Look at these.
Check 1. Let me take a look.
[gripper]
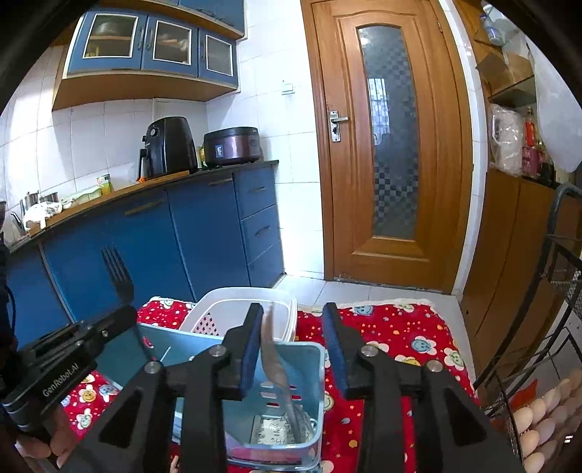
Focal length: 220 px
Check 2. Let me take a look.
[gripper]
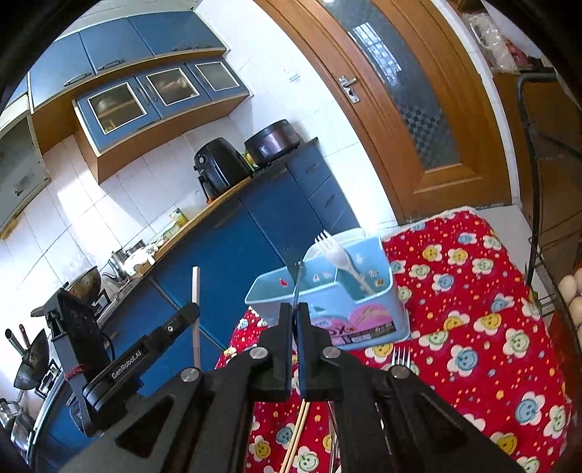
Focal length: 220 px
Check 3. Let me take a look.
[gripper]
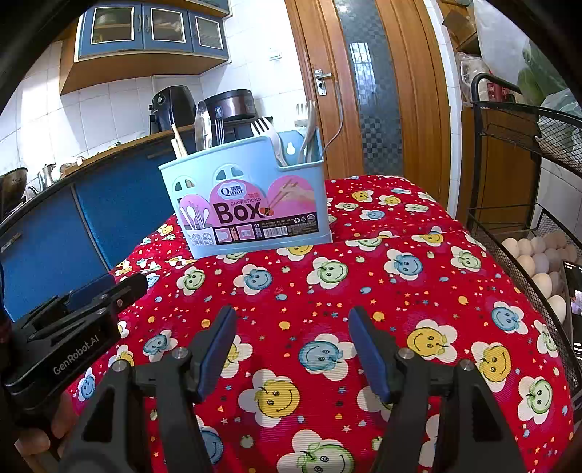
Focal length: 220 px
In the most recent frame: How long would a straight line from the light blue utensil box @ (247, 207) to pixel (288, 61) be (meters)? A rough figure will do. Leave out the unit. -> 1.39
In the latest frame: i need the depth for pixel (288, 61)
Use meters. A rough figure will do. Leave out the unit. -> 1.01
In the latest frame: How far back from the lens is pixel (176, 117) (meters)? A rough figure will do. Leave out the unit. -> 0.82
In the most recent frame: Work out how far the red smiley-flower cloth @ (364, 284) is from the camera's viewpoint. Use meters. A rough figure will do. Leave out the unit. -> 0.19
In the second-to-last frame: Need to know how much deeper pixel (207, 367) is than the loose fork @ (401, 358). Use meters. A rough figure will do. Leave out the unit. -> 0.45
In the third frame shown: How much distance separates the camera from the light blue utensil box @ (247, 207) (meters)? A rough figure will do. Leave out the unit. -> 0.23
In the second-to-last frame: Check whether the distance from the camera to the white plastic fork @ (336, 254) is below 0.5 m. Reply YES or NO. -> YES
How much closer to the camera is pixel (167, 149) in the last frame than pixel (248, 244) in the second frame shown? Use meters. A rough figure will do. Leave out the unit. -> 0.22
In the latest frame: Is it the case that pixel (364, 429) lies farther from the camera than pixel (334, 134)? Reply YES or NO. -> NO
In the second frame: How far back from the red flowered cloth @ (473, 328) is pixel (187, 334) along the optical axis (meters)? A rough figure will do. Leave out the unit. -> 0.46
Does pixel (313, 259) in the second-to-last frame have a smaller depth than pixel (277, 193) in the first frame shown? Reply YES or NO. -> YES
